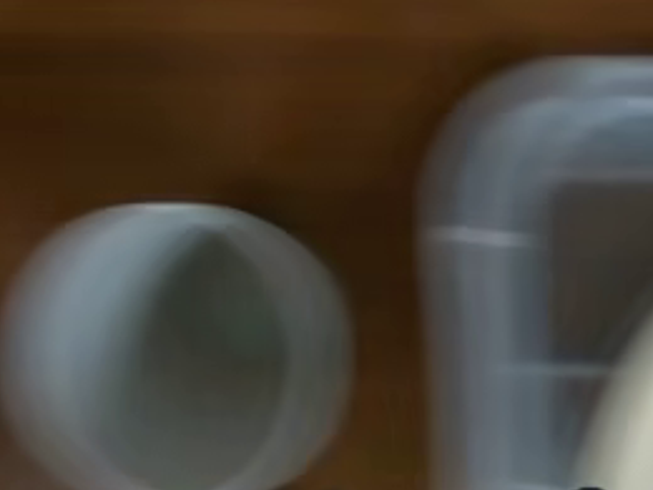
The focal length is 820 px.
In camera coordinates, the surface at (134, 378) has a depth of twenty-seven centimetres.
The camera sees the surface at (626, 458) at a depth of twenty-three centimetres.
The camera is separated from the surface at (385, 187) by twenty-nine centimetres.
